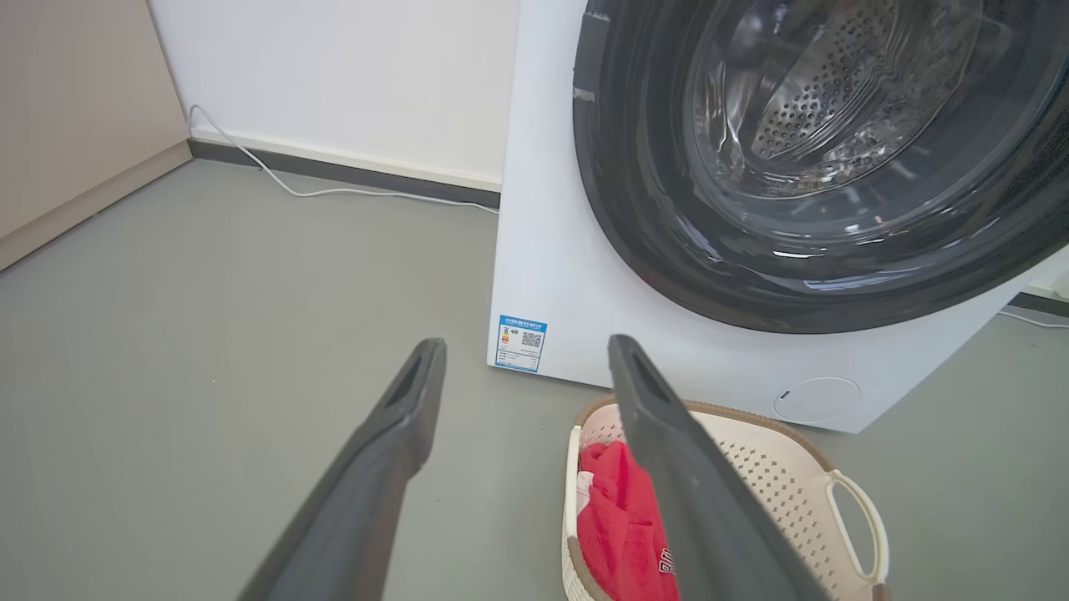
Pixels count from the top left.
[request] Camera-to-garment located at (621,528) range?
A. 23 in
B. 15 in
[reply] B.
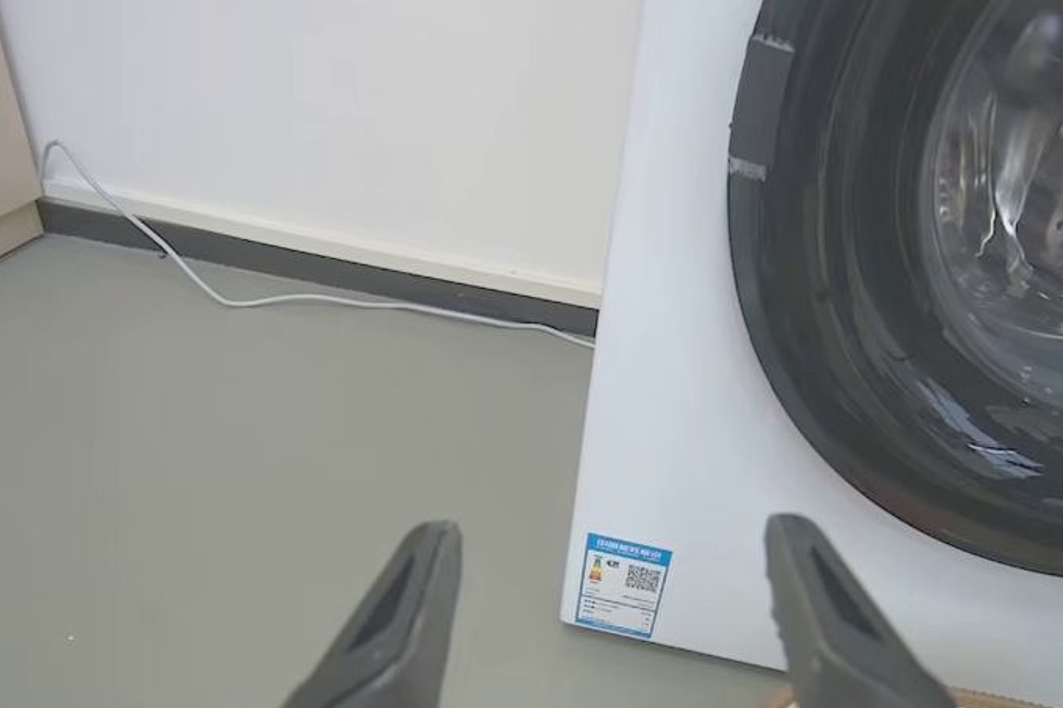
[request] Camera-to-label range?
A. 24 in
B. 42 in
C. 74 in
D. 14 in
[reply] A.
